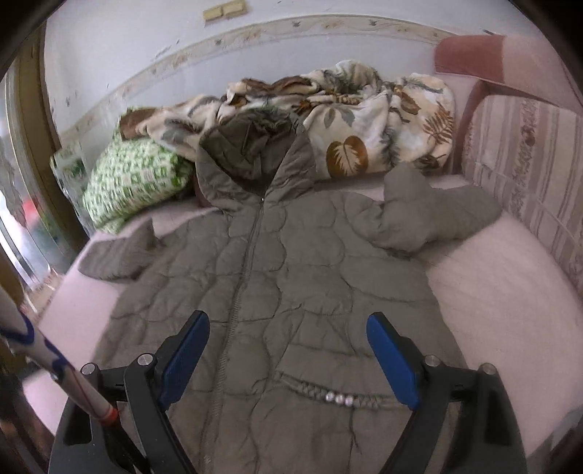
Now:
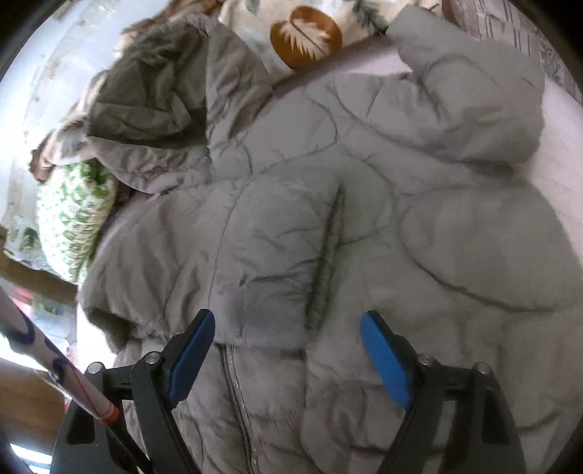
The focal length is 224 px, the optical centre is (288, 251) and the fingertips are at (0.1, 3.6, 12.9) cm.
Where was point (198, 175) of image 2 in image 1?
[251, 211]
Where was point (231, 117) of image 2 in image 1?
[285, 190]
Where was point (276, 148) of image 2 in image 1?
[301, 218]
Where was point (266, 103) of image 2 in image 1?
[307, 191]
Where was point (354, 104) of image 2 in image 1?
[349, 211]
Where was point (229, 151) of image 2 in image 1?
[276, 208]
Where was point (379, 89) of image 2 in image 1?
[368, 208]
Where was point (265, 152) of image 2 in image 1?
[294, 217]
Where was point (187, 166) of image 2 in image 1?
[246, 202]
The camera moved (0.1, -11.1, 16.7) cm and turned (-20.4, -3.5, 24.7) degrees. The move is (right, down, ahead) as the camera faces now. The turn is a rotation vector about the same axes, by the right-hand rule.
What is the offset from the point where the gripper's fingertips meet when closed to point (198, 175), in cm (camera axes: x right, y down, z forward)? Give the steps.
Match in image 1: (251, 211)
Lens distortion: too large to triangulate
Depth ~ 26.8 cm
Right of the camera ~ -11.9 cm
Down from the camera ~ -10.1 cm
Offset = (right, down, depth) - fingertips = (-11.9, -10.1, 26.8) - (0.1, 3.6, 12.9) = (-12.0, -13.7, 13.9) cm
Between the fingers? no
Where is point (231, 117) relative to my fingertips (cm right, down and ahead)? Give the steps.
Match in image 1: (285, 190)
Lens distortion: too large to triangulate
Depth ~ 24.1 cm
Right of the camera ~ -7.1 cm
Down from the camera ~ -17.0 cm
Offset = (right, down, depth) - fingertips = (-7.1, -17.0, 24.1) - (0.1, 3.6, 12.9) = (-7.2, -20.6, 11.2) cm
Between the fingers? no
